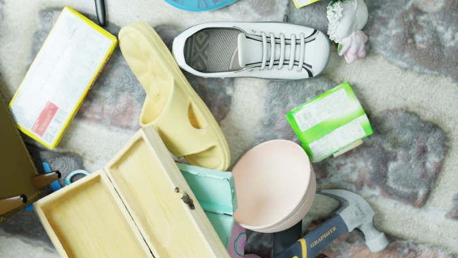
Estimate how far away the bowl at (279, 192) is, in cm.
92.0
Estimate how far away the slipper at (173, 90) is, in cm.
88.7
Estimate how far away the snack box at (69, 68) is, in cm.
90.8
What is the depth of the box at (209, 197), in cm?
90.9
